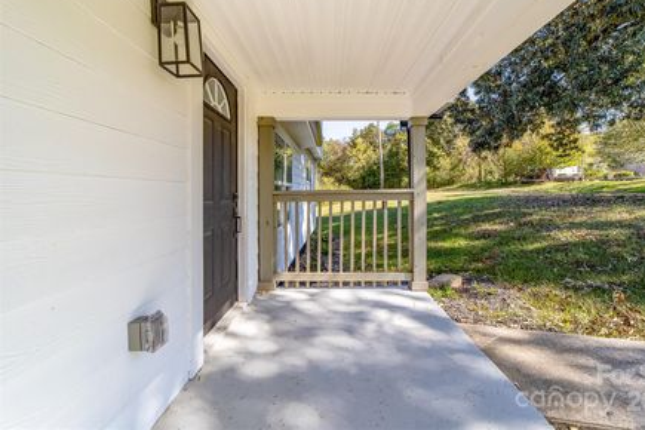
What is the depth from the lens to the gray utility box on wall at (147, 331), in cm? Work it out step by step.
Opposite edges: (154, 311), (154, 352)
Real size across the line of sight ≈ 17.1 cm
Size in pixels = 352 − 311 = 41 px
Focal length ≈ 340 px
Distance from the camera = focal length × real size ÷ size in pixels = 340 × 17.1 ÷ 41 = 141.8 cm
